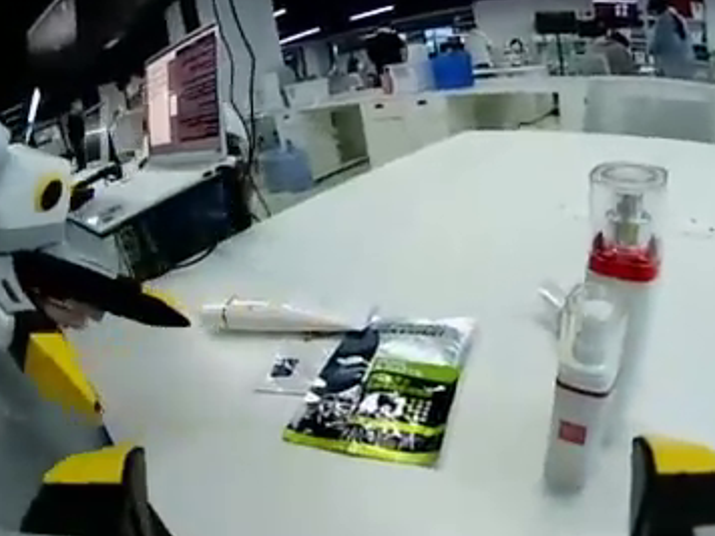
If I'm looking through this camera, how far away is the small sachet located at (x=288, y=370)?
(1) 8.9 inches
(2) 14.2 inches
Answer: (2)
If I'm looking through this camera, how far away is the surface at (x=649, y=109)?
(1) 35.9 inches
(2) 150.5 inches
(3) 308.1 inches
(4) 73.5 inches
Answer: (1)
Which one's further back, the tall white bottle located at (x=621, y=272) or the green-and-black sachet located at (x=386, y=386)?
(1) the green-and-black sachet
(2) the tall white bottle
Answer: (1)
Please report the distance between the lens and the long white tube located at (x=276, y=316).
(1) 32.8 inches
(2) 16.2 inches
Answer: (2)
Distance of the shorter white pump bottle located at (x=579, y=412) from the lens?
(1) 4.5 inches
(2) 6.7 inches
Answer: (2)
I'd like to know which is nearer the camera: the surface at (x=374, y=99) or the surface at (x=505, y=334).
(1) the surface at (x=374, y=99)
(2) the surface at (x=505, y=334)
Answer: (2)
